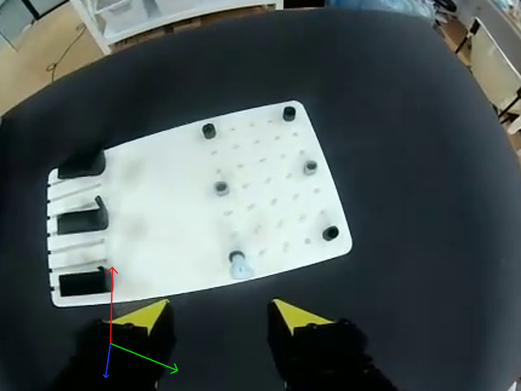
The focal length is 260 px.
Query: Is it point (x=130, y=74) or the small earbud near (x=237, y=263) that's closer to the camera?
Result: The small earbud near (x=237, y=263)
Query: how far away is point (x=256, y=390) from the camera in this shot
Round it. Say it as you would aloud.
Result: Seventeen centimetres
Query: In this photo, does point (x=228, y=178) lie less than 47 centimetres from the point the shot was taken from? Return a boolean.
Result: True
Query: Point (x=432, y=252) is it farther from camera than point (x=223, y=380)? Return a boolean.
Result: True
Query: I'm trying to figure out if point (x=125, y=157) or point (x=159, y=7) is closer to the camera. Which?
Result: Point (x=125, y=157)
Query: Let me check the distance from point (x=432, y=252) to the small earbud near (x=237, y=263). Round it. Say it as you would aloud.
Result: Twenty centimetres
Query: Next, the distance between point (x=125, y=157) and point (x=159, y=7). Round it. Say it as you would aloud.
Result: One hundred forty-two centimetres
